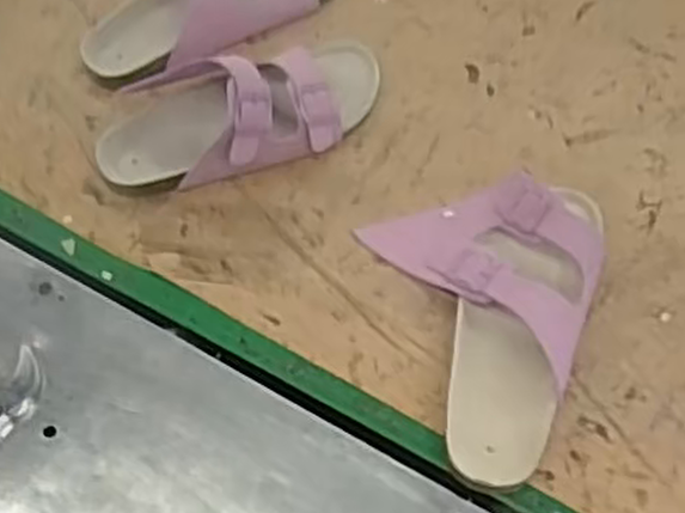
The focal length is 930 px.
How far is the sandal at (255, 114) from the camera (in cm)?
75.1
